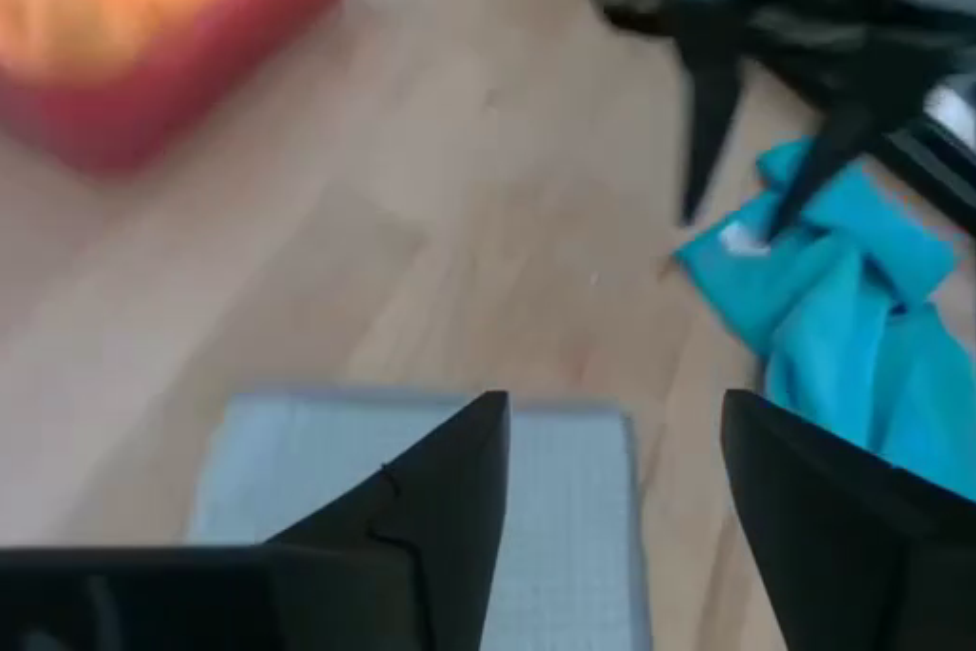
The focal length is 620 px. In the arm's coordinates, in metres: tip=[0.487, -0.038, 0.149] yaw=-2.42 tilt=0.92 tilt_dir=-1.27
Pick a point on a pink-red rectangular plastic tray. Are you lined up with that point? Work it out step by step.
Pink-red rectangular plastic tray: at (105, 126)
Going straight down, the gripper lands at: (397, 524)
Offset right in the image ≈ -0.120 m
Offset up in the image ≈ 0.111 m
Image right, in the arm's axes = (cos(yaw), sin(yaw)) = (cos(-2.42), sin(-2.42)) = (-0.751, -0.661)
Image up, in the arm's axes = (-sin(yaw), cos(yaw)) = (0.661, -0.751)
Move = offset right × image right + offset up × image up = -0.120 × (-0.751, -0.661) + 0.111 × (0.661, -0.751) = (0.163, -0.004) m
Goal = tip + move = (0.487, -0.038) + (0.163, -0.004) = (0.650, -0.042) m
Distance to move = √(0.163² + (-0.004)²) = 0.163 m
Lined up (within 0.02 m)? 0.163 ≥ 0.02, so no
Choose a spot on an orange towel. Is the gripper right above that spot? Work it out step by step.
Orange towel: at (61, 23)
Going straight down, the gripper lands at: (397, 524)
Offset right in the image ≈ -0.129 m
Offset up in the image ≈ 0.119 m
Image right, in the arm's axes = (cos(yaw), sin(yaw)) = (cos(-2.42), sin(-2.42)) = (-0.751, -0.661)
Image up, in the arm's axes = (-sin(yaw), cos(yaw)) = (0.661, -0.751)
Move = offset right × image right + offset up × image up = -0.129 × (-0.751, -0.661) + 0.119 × (0.661, -0.751) = (0.176, -0.004) m
Goal = tip + move = (0.487, -0.038) + (0.176, -0.004) = (0.663, -0.042) m
Distance to move = √(0.176² + (-0.004)²) = 0.176 m
Lined up (within 0.02 m)? 0.176 ≥ 0.02, so no
